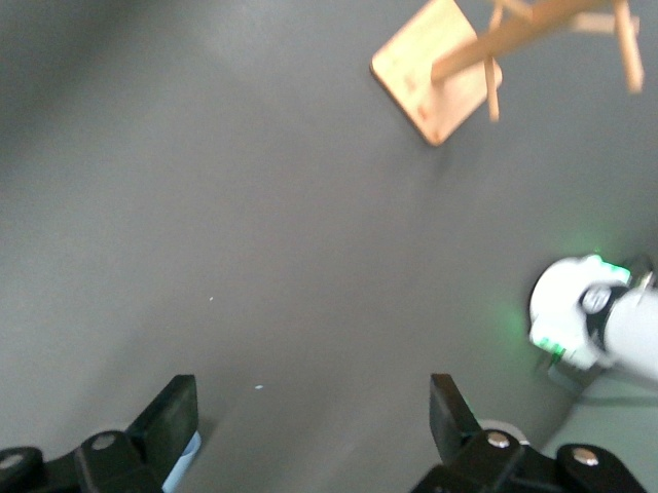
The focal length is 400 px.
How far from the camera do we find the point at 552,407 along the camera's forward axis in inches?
30.37

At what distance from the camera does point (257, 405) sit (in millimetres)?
624

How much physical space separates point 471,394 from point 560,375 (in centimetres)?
19.4

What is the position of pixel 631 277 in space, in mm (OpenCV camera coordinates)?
(546, 54, 717)

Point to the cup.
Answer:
[183,460]

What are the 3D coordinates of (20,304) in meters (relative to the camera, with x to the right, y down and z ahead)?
(-0.411, 0.075, 0.519)

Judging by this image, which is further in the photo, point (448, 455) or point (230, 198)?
point (230, 198)

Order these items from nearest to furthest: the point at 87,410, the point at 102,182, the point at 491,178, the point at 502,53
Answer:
the point at 502,53
the point at 102,182
the point at 87,410
the point at 491,178

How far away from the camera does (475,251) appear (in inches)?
26.32

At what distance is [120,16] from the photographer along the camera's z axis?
0.49 metres

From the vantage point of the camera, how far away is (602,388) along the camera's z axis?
0.76 meters

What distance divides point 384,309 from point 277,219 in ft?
0.74

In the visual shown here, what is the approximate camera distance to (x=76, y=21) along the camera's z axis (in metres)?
0.48

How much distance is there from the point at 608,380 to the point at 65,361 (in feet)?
3.06

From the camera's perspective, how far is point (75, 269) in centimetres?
52.8

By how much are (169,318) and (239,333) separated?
0.10 m

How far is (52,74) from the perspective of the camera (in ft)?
1.58

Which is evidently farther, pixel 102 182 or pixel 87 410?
pixel 87 410
